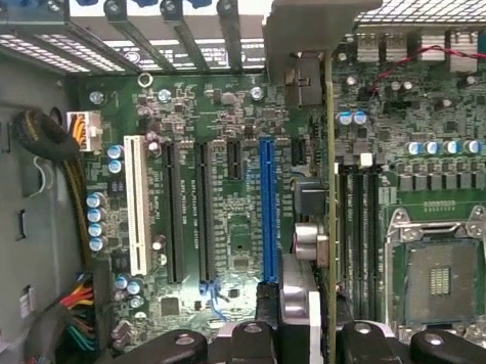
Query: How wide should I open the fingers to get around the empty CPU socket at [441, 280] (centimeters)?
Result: 5.4
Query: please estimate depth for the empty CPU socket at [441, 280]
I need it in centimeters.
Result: 27.4
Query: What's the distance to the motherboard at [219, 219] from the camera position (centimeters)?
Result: 26.1
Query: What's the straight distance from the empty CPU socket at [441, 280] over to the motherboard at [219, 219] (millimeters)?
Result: 156
